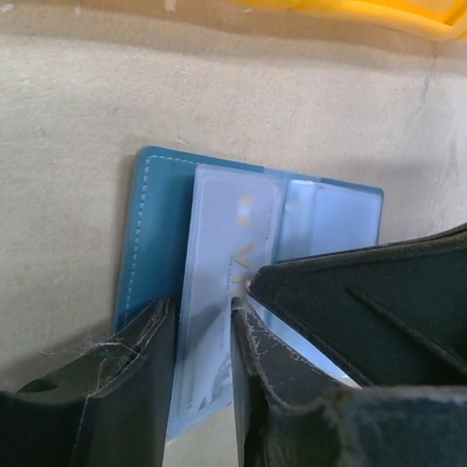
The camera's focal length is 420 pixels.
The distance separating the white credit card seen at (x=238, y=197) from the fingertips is 4.5 cm.
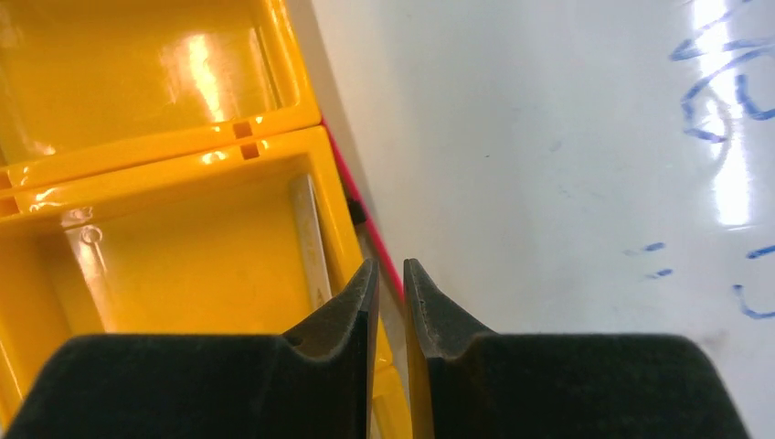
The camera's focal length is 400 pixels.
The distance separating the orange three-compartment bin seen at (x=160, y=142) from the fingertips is 10.6 cm.
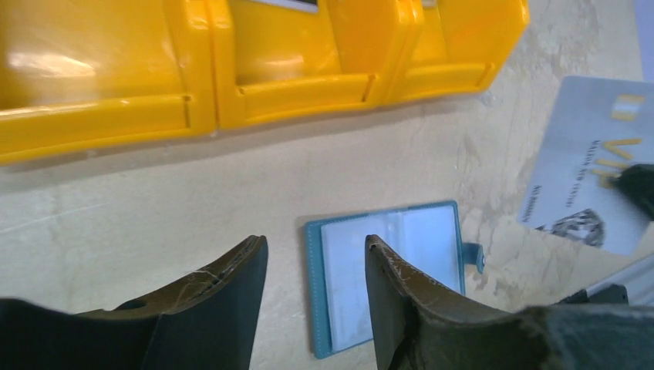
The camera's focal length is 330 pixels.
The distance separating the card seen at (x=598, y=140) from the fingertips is 14.4 cm.
